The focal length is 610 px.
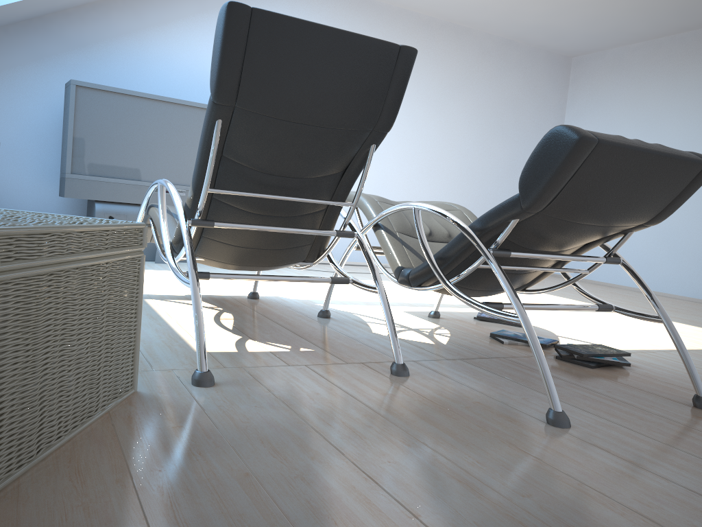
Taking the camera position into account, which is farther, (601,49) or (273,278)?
(601,49)

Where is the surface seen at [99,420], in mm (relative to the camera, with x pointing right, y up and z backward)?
(-654, -409, -1579)

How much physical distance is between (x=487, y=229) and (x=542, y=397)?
647 mm

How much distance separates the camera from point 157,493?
123 centimetres

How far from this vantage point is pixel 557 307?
8.07 ft

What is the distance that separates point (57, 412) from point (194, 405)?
0.44m

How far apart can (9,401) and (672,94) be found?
7.42 metres

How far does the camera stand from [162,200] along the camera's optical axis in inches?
106

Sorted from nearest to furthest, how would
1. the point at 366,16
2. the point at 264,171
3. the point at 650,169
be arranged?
the point at 650,169
the point at 264,171
the point at 366,16

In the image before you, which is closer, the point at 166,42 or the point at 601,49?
the point at 166,42

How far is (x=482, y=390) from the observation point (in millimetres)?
2229

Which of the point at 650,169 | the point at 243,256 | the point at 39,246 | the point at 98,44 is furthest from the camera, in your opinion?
the point at 98,44

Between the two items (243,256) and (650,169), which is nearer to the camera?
(650,169)

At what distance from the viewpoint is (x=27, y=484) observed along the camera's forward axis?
1.21 meters

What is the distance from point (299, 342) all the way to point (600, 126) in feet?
20.9

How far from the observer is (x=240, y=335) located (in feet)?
9.03

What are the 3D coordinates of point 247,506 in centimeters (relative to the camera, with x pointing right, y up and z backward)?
(-21, -48, -121)

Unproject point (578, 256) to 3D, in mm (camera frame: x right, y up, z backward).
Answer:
(929, 27, -2477)

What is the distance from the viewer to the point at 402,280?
109 inches

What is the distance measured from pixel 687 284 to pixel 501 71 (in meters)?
3.33

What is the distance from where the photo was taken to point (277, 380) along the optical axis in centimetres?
210

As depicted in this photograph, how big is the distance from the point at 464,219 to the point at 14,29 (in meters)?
4.28

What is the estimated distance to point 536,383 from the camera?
7.89ft
